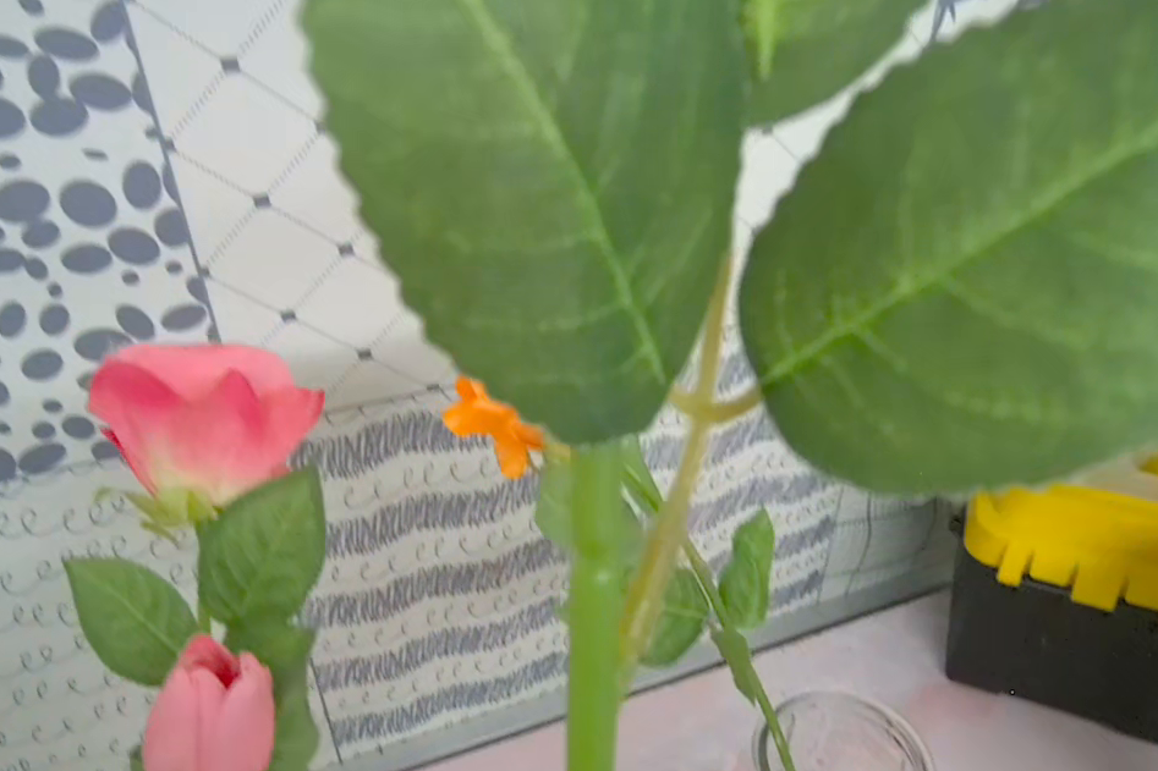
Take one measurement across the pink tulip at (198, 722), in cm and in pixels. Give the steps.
Physical span: about 3.7 cm
Edge pixels: (154, 703), (270, 755)
Apparent span = sqrt((270 - 154)^2 + (755 - 703)^2) = 127 px
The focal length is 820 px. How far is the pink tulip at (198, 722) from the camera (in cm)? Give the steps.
Depth = focal length * physical span / apparent span = 820 * 3.7 / 127 = 23.9 cm
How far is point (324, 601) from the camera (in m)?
0.53
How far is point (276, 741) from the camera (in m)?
0.27
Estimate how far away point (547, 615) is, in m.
0.61
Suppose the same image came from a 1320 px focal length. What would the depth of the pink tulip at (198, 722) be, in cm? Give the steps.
Depth = focal length * physical span / apparent span = 1320 * 3.7 / 127 = 38.5 cm
